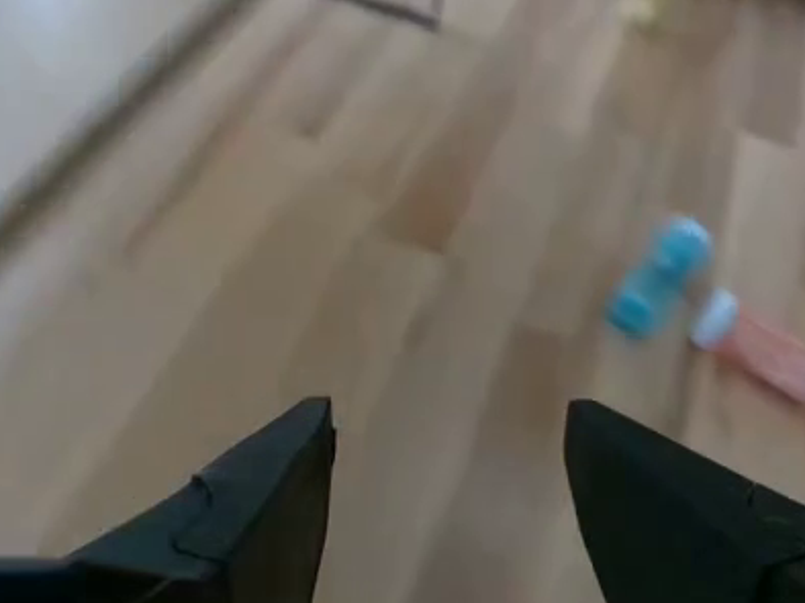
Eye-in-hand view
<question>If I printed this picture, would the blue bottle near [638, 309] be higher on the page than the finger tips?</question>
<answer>Yes.</answer>
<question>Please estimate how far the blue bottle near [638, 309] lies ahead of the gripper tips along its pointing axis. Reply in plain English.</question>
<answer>Counting only the direction the gripper points, the blue bottle near [638, 309] is ahead of the jaw tips by 19.4 cm.</answer>
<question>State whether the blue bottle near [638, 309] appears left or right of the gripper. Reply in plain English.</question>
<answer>With respect to the fingers, the blue bottle near [638, 309] is located on the right.</answer>
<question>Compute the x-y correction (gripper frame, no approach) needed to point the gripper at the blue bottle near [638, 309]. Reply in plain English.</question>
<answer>The in-plane displacement from the gripper axis to the blue bottle near [638, 309] amounts to 10.0 cm to the right and 4.7 cm down.</answer>
